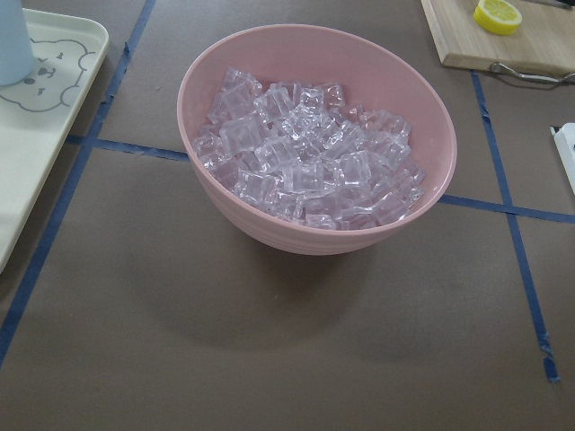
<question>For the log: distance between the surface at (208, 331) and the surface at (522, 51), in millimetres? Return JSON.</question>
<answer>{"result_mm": 515}</answer>
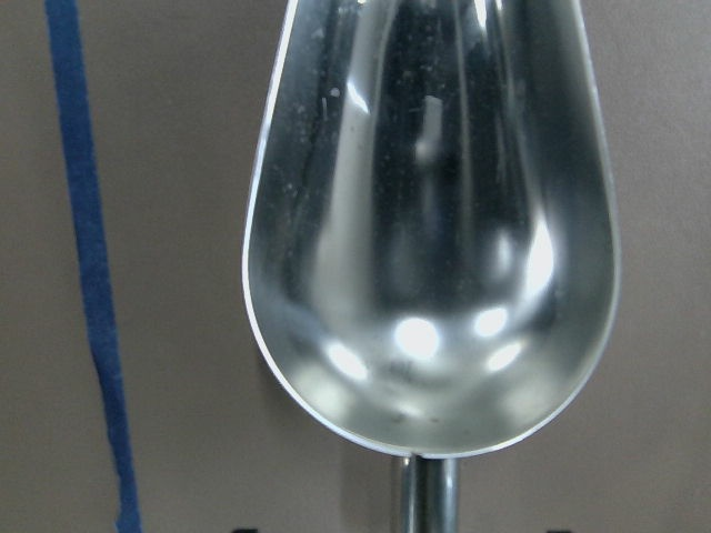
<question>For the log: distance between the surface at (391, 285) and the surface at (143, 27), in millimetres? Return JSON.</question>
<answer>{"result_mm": 111}</answer>
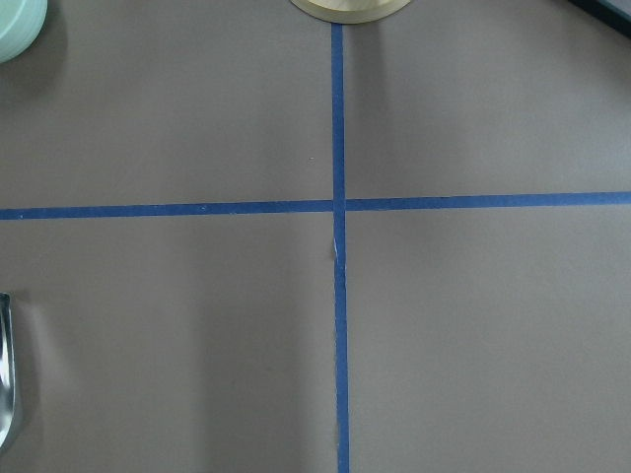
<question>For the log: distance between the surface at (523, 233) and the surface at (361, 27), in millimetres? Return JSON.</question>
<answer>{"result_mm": 221}</answer>
